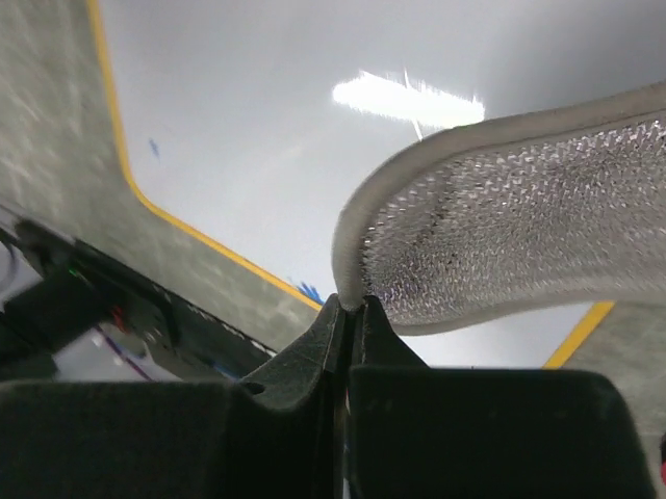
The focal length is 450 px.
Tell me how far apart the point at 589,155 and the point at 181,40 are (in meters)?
0.186

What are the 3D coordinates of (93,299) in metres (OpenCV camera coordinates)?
(-0.209, 0.044, 0.416)

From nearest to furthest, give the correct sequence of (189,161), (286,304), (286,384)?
(286,384) < (189,161) < (286,304)

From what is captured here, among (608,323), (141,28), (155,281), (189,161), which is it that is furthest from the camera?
(155,281)

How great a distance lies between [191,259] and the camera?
33.0 centimetres

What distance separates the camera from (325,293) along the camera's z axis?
10.34 inches

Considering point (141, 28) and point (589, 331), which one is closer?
point (589, 331)

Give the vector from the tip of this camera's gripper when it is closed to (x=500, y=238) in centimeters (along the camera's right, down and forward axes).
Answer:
(4.7, -2.2, -0.4)

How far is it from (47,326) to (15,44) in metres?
0.214

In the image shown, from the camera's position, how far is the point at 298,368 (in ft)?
0.279

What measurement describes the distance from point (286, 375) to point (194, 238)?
9.76 inches

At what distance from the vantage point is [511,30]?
0.137 metres

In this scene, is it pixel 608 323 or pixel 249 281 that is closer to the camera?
pixel 608 323

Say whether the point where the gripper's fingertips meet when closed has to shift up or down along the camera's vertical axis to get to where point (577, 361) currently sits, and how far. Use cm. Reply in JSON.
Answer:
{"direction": "down", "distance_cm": 3.2}

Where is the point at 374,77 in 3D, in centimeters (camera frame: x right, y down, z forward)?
(1.6, -6.6, 17.2)

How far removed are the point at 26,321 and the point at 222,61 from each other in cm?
29.6

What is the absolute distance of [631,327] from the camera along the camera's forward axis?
0.169 meters

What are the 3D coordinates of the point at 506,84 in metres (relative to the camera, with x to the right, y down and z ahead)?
(0.058, -0.056, 0.147)

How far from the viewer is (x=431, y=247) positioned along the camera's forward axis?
0.145m

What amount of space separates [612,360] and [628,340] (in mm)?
14

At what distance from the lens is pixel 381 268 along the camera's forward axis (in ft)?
0.466

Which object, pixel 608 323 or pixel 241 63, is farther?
pixel 241 63

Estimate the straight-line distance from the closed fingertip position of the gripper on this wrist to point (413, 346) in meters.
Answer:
0.107

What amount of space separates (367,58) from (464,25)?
1.55 inches

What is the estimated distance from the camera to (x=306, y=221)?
9.37 inches

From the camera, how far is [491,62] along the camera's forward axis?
14.5cm

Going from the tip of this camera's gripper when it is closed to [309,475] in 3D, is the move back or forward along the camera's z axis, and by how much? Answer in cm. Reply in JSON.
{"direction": "back", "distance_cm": 8.9}
